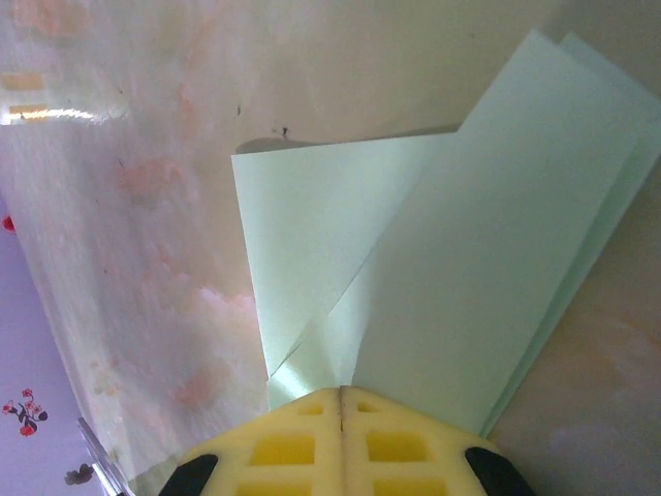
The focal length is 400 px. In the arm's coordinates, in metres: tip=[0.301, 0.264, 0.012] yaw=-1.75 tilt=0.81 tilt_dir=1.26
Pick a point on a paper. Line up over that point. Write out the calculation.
Paper: pixel (439, 326)
Going straight down, the gripper lands at: (348, 401)
Error right in the picture ≈ 0.022 m
Error up in the picture ≈ 0.029 m
Picture right, in the arm's axes = (cos(yaw), sin(yaw)) = (cos(-1.75), sin(-1.75)) = (-0.178, -0.984)
Picture up, in the arm's axes = (-sin(yaw), cos(yaw)) = (0.984, -0.178)
Move = error right × picture right + error up × picture up = 0.022 × (-0.178, -0.984) + 0.029 × (0.984, -0.178) = (0.025, -0.027) m
Target = tip + move = (0.301, 0.264) + (0.025, -0.027) = (0.326, 0.237) m
Distance to move = √(0.025² + (-0.027)²) = 0.037 m
Lined up already (within 0.02 m)? 0.037 ≥ 0.02, so no
